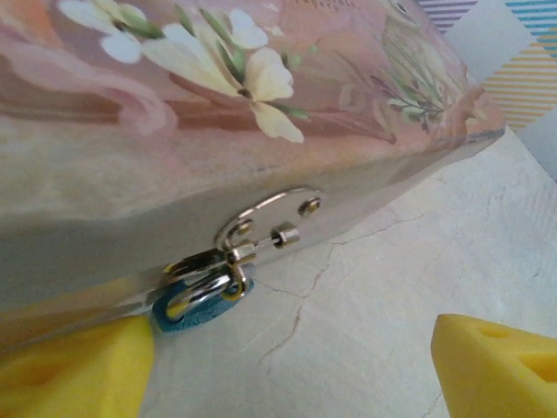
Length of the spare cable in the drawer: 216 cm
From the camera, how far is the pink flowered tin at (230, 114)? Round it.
~6 centimetres
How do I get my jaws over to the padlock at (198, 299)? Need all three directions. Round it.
2 centimetres left, 1 centimetre up and 0 centimetres back
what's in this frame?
A wrist-camera view of a pink box with painted flowers, with a metal latch and a small blue padlock on its side, and yellow gripper fingers at the bottom edge.
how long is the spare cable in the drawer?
The spare cable is 216 cm long.
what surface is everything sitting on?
A pale, whitish surface with a cracked, marble-like pattern.
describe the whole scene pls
A pink box decorated with white and cream flowers fills the upper left, with a silvery wire latch and a blue padlock on its side. It rests on a pale surface with thin crack-like veins, and a patterned area with purple, blue and yellow-orange stripes shows at the top right. Two yellow gripper fingers poke in at the bottom corners.
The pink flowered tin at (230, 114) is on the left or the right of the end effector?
Left
